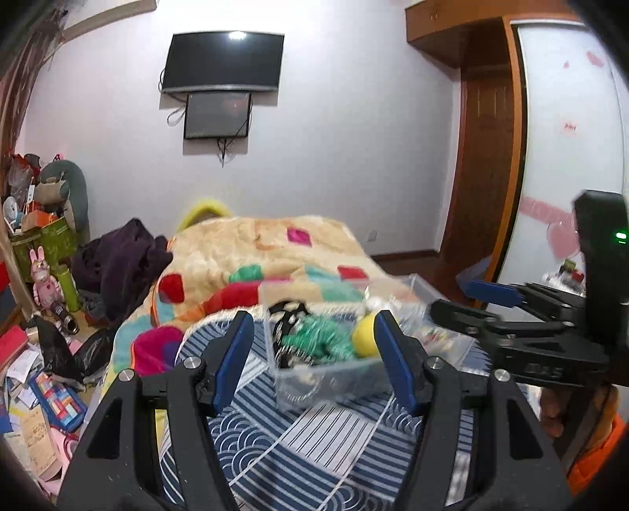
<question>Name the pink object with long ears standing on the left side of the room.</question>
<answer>A toy rabbit</answer>
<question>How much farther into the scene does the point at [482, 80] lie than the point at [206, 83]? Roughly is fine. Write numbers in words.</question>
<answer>Thirty-one centimetres.</answer>
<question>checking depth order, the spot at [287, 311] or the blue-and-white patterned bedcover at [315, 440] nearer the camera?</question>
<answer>The blue-and-white patterned bedcover.</answer>
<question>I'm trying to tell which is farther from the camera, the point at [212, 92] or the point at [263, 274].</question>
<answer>The point at [212, 92].</answer>
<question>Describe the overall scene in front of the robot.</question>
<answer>This is a bedroom with a bed covered in colourful and patterned fabrics, with a clear plastic bin of items resting on it. A screen is mounted on the pale wall with a dark panel below it, and clutter is piled along the left side. Two robot arms with black and blue grippers reach in from the foreground.</answer>
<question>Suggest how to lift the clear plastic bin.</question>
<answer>Grip opposite rims and keep it level</answer>
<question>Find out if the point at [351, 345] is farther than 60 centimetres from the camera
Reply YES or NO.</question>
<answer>NO.</answer>
